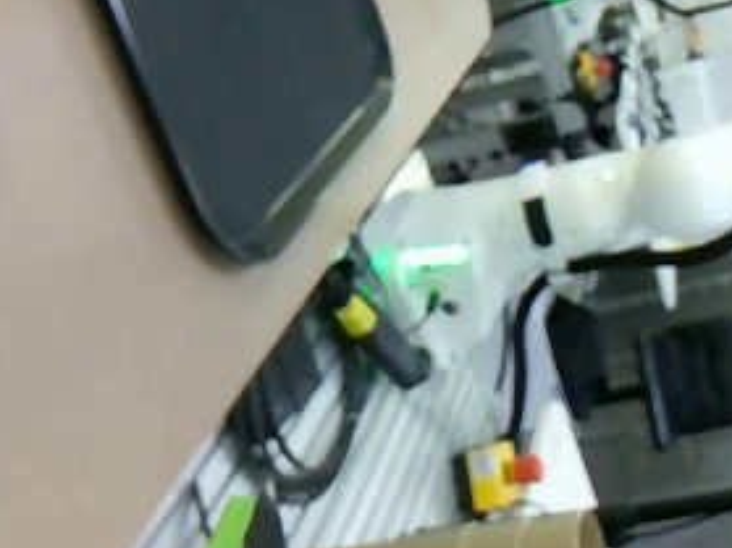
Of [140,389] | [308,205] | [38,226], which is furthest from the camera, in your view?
[308,205]

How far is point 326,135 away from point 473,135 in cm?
242.9

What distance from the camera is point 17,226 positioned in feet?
1.25

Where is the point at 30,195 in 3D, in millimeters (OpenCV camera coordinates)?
(-144, -31, 392)

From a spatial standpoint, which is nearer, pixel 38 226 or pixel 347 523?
pixel 38 226

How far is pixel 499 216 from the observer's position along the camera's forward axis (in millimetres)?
1035

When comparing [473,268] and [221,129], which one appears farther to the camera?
[473,268]

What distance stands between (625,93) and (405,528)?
207.8 cm

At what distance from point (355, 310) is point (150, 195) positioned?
0.45m

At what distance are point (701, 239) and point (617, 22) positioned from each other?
2087mm

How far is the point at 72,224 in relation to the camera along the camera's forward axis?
0.41 meters

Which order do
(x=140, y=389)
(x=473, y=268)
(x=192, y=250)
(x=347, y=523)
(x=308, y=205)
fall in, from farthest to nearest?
(x=473, y=268), (x=347, y=523), (x=308, y=205), (x=192, y=250), (x=140, y=389)

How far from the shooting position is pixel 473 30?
104.8 centimetres

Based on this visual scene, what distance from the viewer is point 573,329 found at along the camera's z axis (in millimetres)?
3059

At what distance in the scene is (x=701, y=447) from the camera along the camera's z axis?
3.73 metres

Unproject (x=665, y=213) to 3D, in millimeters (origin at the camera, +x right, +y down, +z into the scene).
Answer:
(305, -59, 944)

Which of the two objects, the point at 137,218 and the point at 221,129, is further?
the point at 221,129

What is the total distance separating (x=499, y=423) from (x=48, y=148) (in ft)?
3.22

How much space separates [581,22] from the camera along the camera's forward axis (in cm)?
280.3

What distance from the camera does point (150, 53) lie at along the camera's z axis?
48.5 cm

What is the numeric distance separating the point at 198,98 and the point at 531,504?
2.706 feet

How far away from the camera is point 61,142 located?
41.4 centimetres

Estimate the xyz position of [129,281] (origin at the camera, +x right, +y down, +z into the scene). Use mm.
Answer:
(-112, 5, 444)
